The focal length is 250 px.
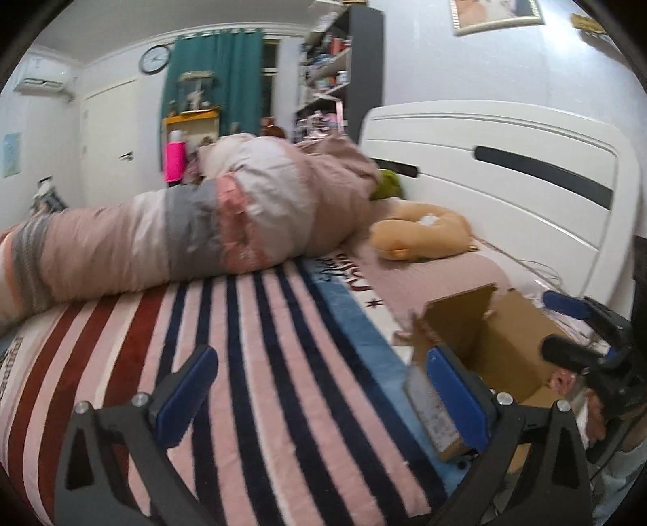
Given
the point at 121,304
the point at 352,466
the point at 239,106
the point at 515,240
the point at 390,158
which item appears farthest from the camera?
the point at 239,106

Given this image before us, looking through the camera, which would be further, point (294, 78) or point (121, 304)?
point (294, 78)

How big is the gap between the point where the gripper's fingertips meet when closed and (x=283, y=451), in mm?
241

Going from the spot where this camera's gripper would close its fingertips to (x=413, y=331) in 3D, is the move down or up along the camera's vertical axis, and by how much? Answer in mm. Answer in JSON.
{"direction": "down", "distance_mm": 36}

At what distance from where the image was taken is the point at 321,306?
1.823 ft

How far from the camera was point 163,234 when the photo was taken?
0.51m

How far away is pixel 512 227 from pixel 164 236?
96.9 cm

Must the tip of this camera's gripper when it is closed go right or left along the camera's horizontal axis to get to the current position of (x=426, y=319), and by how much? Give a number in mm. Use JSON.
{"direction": "right", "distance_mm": 129}

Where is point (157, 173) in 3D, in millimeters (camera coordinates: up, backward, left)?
(1202, -2298, 1972)

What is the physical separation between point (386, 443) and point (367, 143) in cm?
149.1

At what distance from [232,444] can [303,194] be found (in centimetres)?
54.7

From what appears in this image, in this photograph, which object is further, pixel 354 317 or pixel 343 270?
pixel 343 270

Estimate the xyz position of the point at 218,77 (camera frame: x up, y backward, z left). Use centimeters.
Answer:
(217.4, -192.3, 115.2)

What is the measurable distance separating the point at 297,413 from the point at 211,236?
460 millimetres

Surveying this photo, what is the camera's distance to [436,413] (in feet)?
0.83

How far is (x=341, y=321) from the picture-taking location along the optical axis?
0.52 metres

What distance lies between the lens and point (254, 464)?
238 mm

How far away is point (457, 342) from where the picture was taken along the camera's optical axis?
332 mm

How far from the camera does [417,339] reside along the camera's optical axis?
283 mm

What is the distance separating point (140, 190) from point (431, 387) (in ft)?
10.89

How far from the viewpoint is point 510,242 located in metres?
0.60

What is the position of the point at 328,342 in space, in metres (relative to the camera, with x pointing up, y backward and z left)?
(-0.128, -0.458, -0.011)

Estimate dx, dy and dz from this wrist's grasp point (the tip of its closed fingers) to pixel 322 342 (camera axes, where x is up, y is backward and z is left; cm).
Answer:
(-9.4, -32.5, 0.1)

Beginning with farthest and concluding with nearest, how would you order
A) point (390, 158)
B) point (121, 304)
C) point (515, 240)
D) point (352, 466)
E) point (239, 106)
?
point (239, 106), point (390, 158), point (515, 240), point (121, 304), point (352, 466)

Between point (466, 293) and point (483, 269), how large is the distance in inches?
11.35

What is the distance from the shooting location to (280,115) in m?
2.50

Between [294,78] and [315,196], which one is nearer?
[315,196]
